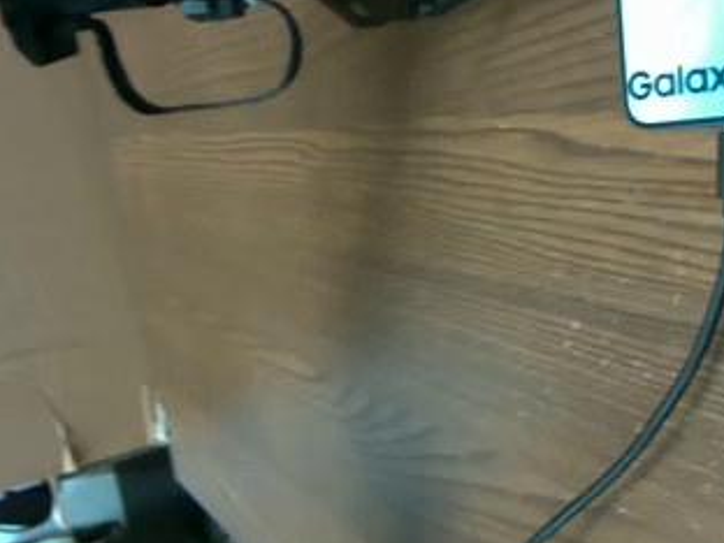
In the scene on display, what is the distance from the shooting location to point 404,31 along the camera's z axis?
1.175ft

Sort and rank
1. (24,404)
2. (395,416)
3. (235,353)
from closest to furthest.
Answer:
(395,416) < (235,353) < (24,404)

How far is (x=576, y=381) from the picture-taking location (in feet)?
1.007

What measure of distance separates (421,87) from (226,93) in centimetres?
24.2

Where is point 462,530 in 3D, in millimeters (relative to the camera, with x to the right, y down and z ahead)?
(57, 145, 410)

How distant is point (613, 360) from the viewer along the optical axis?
0.938ft

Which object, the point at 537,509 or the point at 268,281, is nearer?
the point at 537,509

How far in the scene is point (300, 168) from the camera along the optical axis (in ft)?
1.583

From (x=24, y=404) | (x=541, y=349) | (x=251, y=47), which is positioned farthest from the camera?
(x=24, y=404)

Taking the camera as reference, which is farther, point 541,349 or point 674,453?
point 541,349

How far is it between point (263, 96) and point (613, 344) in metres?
0.300

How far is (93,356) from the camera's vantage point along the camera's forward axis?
2.979 feet

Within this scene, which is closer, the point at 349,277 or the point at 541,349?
the point at 541,349

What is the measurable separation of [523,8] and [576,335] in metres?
0.130

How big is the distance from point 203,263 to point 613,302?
468mm

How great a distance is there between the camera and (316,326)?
1.683ft

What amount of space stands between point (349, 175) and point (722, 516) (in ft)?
0.867

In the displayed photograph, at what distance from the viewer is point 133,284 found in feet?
3.005

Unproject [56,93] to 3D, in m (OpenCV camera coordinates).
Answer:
(-0.328, -0.191, 0.867)

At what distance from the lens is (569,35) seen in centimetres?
27.2

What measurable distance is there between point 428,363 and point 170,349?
0.502 meters

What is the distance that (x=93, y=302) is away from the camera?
2.963 ft

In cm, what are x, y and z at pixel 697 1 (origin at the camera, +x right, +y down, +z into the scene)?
(9.9, -7.9, 21.7)
